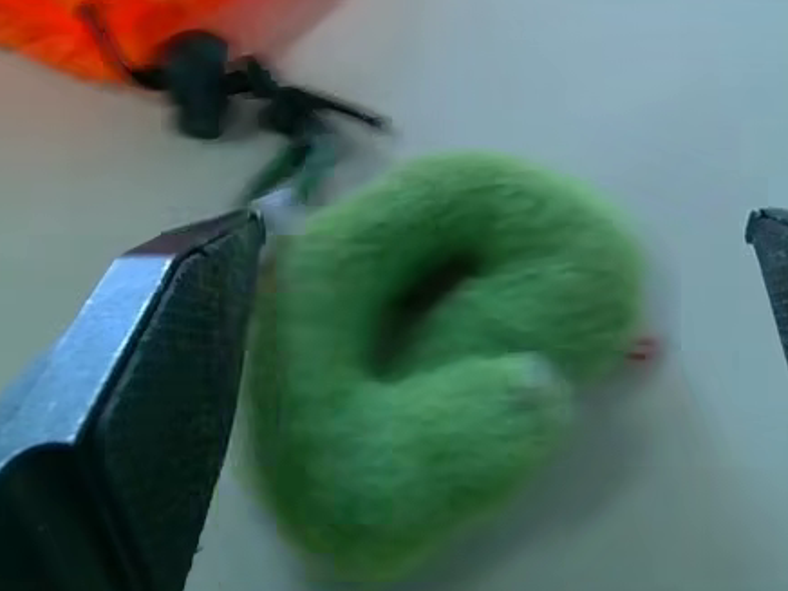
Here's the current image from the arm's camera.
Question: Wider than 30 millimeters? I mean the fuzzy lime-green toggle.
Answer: Yes.

